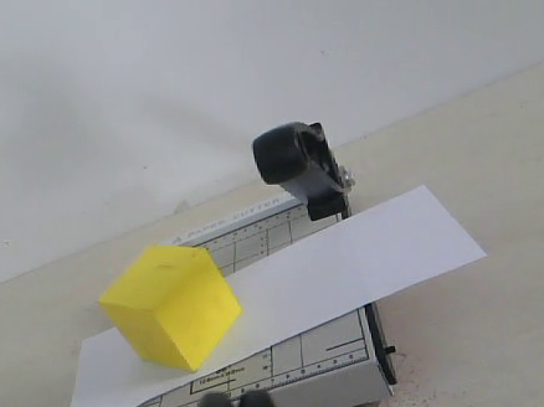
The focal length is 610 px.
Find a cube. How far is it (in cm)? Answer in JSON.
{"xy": [173, 307], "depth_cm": 39.3}
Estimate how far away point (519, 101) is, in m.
0.58
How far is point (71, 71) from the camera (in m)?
0.64
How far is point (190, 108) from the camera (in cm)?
65.6
